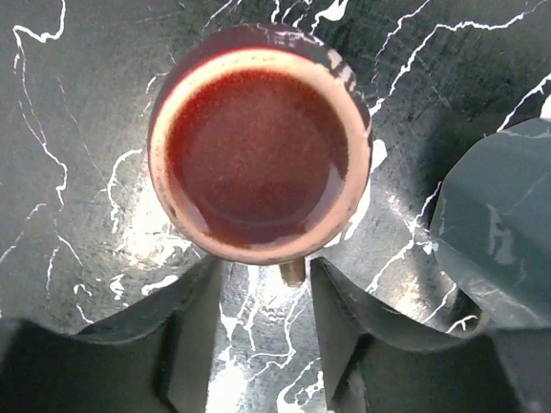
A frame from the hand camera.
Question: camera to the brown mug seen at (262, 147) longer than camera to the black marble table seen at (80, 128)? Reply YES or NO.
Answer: NO

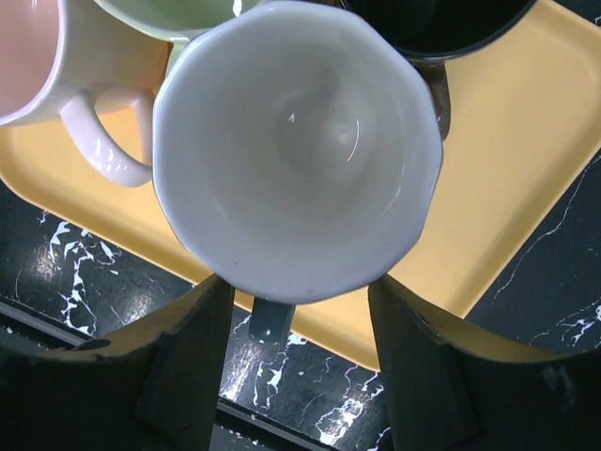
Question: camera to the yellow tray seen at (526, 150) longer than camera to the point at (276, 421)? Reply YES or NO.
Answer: NO

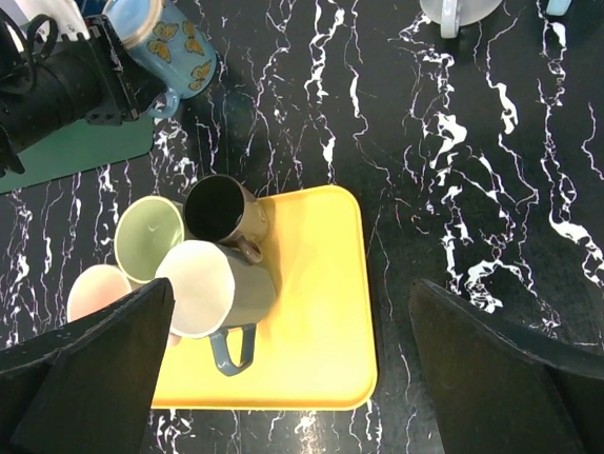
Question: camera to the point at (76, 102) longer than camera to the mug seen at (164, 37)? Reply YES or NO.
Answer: NO

